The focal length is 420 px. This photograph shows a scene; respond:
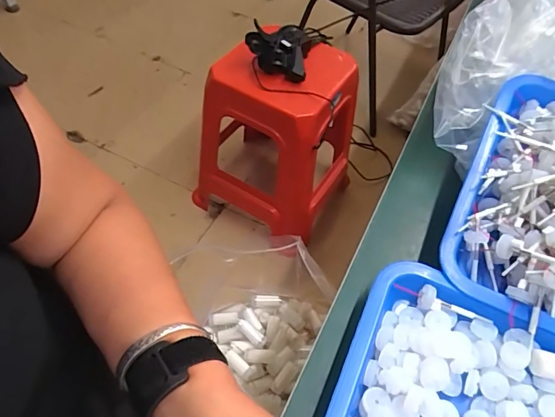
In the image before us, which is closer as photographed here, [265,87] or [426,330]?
[426,330]

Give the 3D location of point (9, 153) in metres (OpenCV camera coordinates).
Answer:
(-0.153, -0.031, 0.237)

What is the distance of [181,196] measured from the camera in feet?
4.49

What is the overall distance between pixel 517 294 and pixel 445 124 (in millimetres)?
201

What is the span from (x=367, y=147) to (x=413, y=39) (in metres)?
0.88

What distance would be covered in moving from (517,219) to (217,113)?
0.79 m

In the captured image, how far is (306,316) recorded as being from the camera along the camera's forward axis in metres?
0.71

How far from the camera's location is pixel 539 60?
17.35 inches

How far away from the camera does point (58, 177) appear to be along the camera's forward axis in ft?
0.94

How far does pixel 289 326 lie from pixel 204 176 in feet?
2.03

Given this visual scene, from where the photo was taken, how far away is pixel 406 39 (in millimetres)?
2085

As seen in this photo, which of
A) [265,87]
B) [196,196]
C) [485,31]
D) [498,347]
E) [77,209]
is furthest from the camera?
[196,196]

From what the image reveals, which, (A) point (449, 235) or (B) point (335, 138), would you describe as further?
(B) point (335, 138)

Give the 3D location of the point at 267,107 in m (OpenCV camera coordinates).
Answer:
(-0.022, -0.229, 0.944)

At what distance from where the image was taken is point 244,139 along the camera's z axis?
4.972ft

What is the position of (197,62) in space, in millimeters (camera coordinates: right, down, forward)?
(-328, -595, 1701)

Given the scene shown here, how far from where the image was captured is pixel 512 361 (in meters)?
0.33

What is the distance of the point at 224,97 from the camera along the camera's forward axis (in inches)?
38.70

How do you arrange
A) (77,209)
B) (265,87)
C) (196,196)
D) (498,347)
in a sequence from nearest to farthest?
(77,209) → (498,347) → (265,87) → (196,196)

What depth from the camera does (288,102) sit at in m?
0.93

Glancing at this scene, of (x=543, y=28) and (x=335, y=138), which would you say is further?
(x=335, y=138)

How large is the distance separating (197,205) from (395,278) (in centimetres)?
104.0

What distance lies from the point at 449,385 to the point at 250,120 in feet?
2.54
